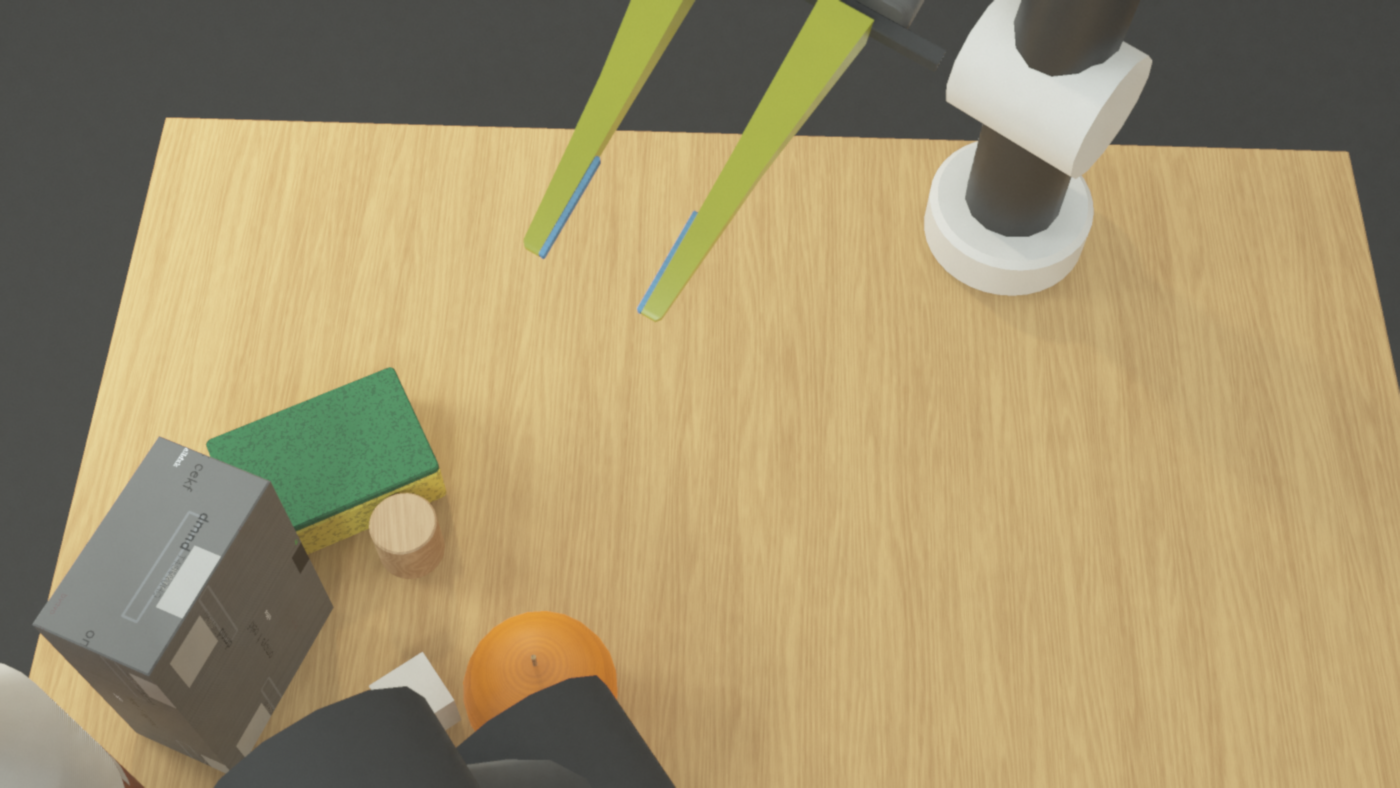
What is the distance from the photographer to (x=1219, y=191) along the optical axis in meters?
1.011

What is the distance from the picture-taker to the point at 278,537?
0.765m

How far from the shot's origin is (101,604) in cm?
70.3

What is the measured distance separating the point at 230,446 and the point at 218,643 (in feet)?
0.526

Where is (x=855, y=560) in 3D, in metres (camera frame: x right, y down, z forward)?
(0.086, 0.092, 0.885)

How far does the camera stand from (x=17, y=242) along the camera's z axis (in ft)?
5.870

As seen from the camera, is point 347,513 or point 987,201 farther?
point 987,201

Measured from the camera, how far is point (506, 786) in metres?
0.564

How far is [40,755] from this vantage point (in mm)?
582

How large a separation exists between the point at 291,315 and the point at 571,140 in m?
0.467

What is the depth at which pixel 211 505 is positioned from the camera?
2.386 ft

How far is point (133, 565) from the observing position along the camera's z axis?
28.06 inches

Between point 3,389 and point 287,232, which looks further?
point 3,389

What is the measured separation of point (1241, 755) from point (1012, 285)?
296mm

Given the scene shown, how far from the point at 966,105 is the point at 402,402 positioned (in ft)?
1.144

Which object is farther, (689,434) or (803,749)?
(689,434)

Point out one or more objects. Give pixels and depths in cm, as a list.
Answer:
- box (190, 605): 70.4 cm
- cylinder (407, 535): 85.1 cm

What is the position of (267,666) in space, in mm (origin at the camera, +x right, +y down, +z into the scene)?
(-217, 137, 809)
